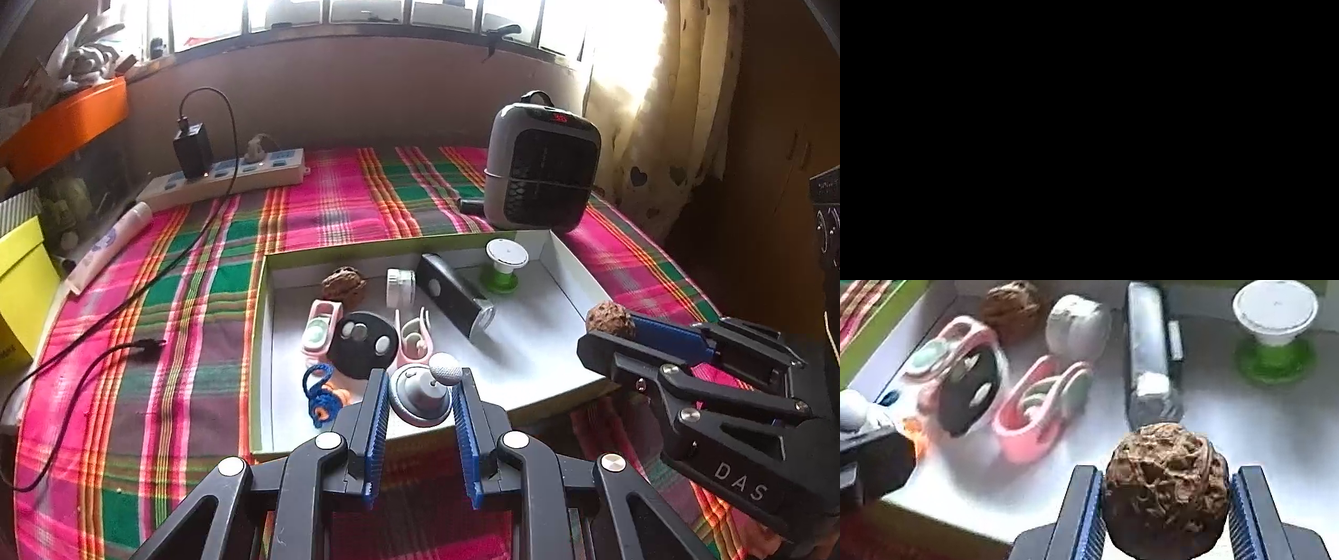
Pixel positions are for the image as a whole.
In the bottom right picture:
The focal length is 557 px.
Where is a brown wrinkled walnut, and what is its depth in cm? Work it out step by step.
Position in the image: (1164, 503)
Endpoints: (1102, 493), (1230, 493)
Size in pixels = 1230 - 1102 = 128 px
Actual size ≈ 2.6 cm
Depth = focal length × actual size / size in pixels = 557 × 2.6 / 128 = 11.3 cm
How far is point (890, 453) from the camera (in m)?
0.136
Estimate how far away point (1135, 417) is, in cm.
20.9
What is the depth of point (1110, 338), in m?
0.262
